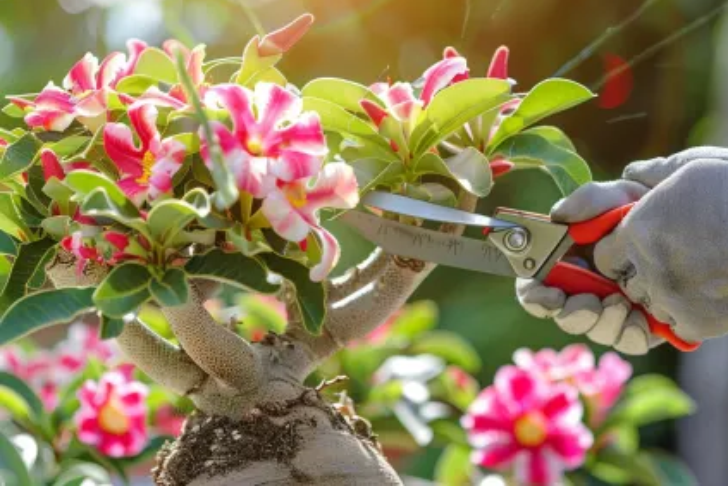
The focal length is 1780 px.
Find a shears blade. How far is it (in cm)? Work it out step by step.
Position in the image: (429, 243)
Edges: (339, 219), (513, 269)
Span in the image = sqrt((513 - 339)^2 + (269 - 219)^2) = 181 px
Real span: about 9.7 cm
Depth = focal length * real span / span in the image = 1780 * 9.7 / 181 = 95.4 cm
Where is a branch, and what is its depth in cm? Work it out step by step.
Position in the image: (384, 292)
Edges: (333, 340), (475, 204)
Span in the image = sqrt((475 - 333)^2 + (340 - 204)^2) = 197 px
Real span: about 11.1 cm
Depth = focal length * real span / span in the image = 1780 * 11.1 / 197 = 100.3 cm
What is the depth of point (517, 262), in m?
0.978
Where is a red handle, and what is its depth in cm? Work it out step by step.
Position in the image: (603, 290)
Edges: (553, 266), (697, 347)
Span in the image = sqrt((697 - 553)^2 + (347 - 266)^2) = 165 px
Real span: about 9.3 cm
Depth = focal length * real span / span in the image = 1780 * 9.3 / 165 = 100.3 cm
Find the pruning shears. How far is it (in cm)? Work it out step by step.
Position in the image: (501, 247)
Edges: (346, 212), (697, 343)
Span in the image = sqrt((697 - 346)^2 + (343 - 212)^2) = 375 px
Real span: about 20.6 cm
Depth = focal length * real span / span in the image = 1780 * 20.6 / 375 = 97.8 cm
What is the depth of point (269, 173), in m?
0.846
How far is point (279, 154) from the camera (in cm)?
85.4
